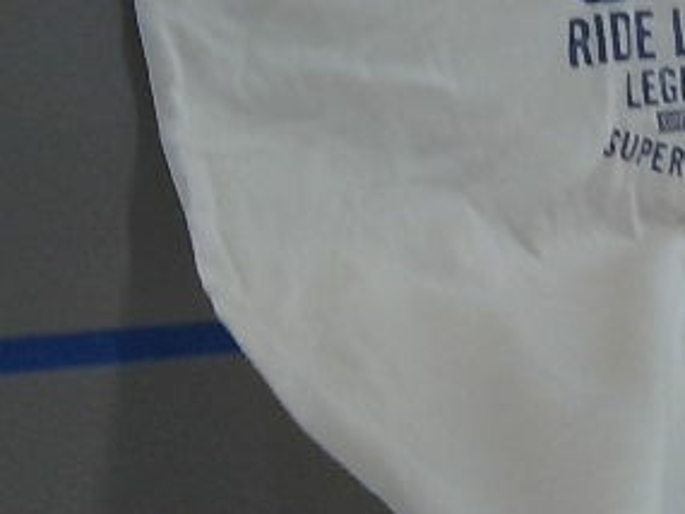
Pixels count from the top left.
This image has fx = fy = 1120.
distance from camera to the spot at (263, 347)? 313 mm
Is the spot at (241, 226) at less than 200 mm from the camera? no
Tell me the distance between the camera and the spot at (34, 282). 336 mm
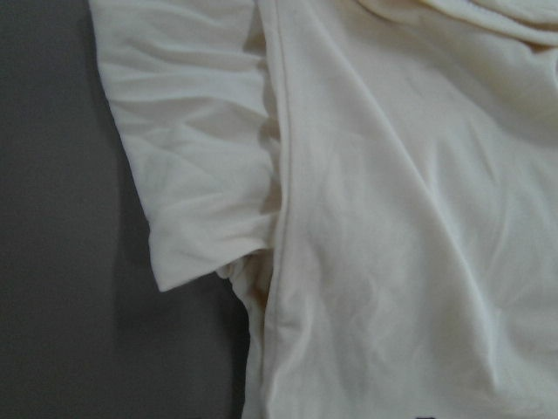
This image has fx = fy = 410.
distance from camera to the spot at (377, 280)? 171 mm
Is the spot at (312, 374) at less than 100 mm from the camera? no
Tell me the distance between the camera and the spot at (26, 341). 147 mm
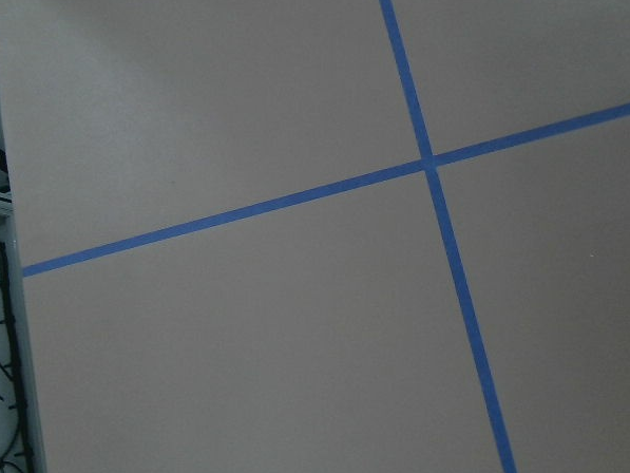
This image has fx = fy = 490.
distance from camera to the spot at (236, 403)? 419 mm
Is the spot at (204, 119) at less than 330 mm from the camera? no
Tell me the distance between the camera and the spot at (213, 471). 415 mm
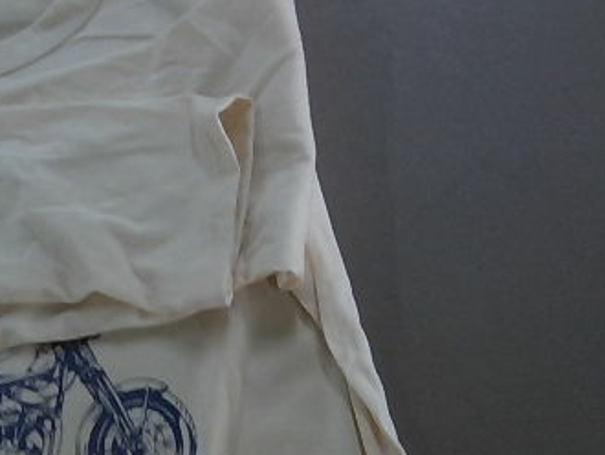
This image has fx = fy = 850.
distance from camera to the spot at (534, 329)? 367 mm
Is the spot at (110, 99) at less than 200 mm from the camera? no
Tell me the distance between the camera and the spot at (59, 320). 363 mm
